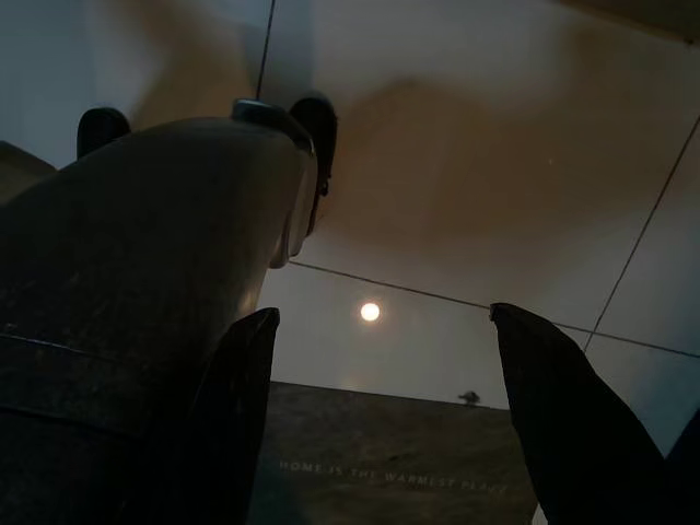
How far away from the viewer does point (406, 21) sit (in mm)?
518

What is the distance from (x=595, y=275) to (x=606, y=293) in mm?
37

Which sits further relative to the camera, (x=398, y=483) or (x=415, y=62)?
(x=398, y=483)

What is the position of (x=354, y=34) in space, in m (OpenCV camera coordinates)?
(0.009, -0.259, 0.524)

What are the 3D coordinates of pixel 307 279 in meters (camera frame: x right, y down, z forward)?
(-0.057, 0.038, 0.636)

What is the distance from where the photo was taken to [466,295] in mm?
645

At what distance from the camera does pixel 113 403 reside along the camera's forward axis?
81mm

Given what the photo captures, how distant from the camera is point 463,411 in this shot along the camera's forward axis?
0.710 meters

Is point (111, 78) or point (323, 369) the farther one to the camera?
point (323, 369)

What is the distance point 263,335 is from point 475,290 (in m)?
0.588

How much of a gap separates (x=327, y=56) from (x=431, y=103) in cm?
13.9

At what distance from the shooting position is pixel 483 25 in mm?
521

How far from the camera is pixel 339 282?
2.093 ft

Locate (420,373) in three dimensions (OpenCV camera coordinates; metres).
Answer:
(0.114, 0.188, 0.687)

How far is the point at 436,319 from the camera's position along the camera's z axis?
2.164ft

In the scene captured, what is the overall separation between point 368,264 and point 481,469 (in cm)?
42.3

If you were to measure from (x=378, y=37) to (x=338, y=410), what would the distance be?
543mm

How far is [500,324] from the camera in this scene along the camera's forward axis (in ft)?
0.348

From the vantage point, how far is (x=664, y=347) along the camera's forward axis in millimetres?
672
